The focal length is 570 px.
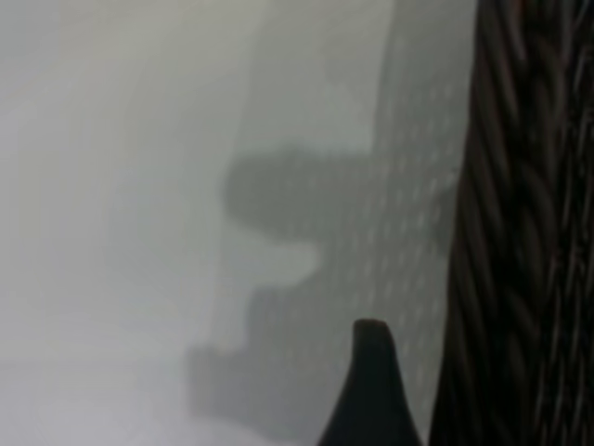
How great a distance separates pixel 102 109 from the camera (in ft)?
0.728

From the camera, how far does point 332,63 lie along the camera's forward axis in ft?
0.706

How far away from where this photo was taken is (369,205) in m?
0.213

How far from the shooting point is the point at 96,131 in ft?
0.728

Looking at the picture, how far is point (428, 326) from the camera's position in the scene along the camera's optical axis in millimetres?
210

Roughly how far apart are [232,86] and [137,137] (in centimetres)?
4.1

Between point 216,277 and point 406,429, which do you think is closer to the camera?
point 406,429

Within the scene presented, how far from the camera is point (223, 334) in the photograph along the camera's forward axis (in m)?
0.217

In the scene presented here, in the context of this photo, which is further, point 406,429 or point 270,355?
point 270,355

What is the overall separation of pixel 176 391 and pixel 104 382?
0.028 meters

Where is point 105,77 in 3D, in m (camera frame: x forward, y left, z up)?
(0.222, 0.077, 0.059)

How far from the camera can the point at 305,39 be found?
21.7 cm

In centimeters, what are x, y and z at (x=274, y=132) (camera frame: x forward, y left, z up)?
(21.7, 1.1, 3.7)

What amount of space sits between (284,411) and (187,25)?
0.498ft

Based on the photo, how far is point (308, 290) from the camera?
215mm

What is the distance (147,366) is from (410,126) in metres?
0.135

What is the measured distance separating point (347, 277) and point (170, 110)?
94 millimetres

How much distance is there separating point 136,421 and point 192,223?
78 mm

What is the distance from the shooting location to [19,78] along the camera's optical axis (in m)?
0.225

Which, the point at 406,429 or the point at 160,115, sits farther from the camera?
the point at 160,115

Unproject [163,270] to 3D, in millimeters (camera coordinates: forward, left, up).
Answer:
(219, 54, -16)
